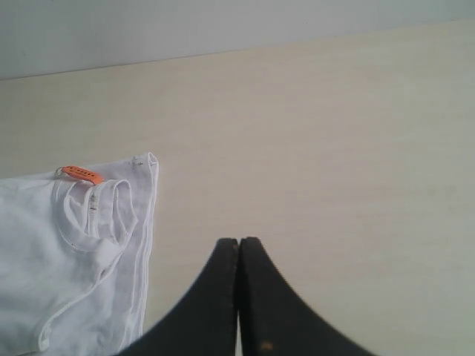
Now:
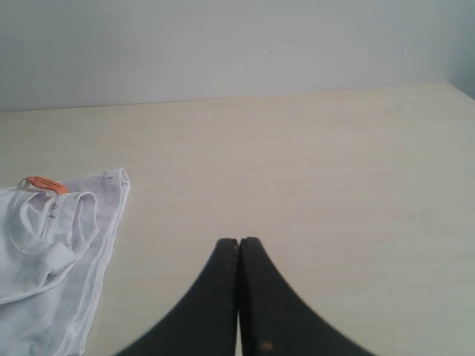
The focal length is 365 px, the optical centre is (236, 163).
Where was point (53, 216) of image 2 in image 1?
[94, 208]
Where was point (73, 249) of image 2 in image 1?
[118, 240]
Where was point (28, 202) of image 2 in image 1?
[69, 194]
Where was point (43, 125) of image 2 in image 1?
[63, 94]
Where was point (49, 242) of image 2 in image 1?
[95, 235]
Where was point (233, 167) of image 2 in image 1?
[257, 139]
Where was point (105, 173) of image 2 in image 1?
[134, 158]
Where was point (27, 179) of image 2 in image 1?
[62, 169]
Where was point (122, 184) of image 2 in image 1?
[151, 167]
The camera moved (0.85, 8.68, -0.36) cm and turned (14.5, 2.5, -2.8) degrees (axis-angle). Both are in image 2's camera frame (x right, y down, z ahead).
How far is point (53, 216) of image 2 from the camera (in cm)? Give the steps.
Match in image 1: (94, 208)
Lens distortion: small
With the camera's turn undone = (94, 208) rotated by (-14.5, -2.5, 2.8) degrees = (61, 301)
Shift in y = 301 - 216 = 85 px
Pixels from centre = 301 - 163 = 138 px
Depth = (focal length * move down - pixels from centre * move ahead) / shift = (365 * 8.68 - 138 * (-0.36)) / 85 = (3168.2 - (-49.68)) / 85 = 3217.88 / 85 = 37.9 cm
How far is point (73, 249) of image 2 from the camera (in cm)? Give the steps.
Match in image 1: (118, 240)
Lens distortion: small
With the camera's turn undone = (118, 240) rotated by (-14.5, -2.5, 2.8) degrees = (82, 339)
Shift in y = 339 - 249 = 90 px
Pixels from centre = 339 - 163 = 176 px
Depth = (focal length * move down - pixels from centre * move ahead) / shift = (365 * 8.68 - 176 * (-0.36)) / 90 = (3168.2 - (-63.36)) / 90 = 3231.56 / 90 = 35.9 cm
